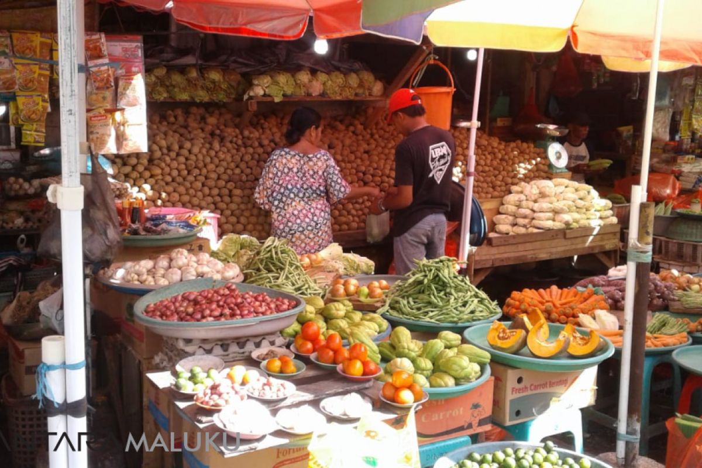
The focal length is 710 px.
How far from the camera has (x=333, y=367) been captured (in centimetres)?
304

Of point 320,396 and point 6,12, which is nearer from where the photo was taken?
point 320,396

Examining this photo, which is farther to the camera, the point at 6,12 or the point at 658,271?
the point at 658,271

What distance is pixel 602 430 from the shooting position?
492 centimetres

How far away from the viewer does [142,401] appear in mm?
3920

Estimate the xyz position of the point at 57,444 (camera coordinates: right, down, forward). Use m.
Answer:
(-0.94, 0.67, 2.29)

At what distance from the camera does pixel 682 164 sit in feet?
29.9

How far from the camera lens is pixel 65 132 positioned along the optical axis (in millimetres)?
2234

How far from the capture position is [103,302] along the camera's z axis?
4.50m

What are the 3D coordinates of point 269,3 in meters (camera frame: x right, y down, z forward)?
(-0.50, -1.44, 4.45)

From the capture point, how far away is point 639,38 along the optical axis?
432 centimetres

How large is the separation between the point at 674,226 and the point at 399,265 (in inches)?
144

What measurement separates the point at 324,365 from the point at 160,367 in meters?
0.83

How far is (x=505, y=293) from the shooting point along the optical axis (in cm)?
806

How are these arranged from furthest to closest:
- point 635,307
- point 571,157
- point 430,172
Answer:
1. point 571,157
2. point 430,172
3. point 635,307

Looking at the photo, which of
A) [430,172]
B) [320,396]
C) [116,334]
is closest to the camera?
[320,396]

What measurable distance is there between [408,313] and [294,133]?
2.17 meters

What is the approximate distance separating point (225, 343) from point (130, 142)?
2.08 meters

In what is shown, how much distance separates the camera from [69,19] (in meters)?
2.18

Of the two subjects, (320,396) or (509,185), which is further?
(509,185)

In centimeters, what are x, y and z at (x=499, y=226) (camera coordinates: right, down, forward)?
(150, -8, 718)

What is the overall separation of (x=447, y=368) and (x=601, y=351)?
3.09ft

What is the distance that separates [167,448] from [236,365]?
0.47 m
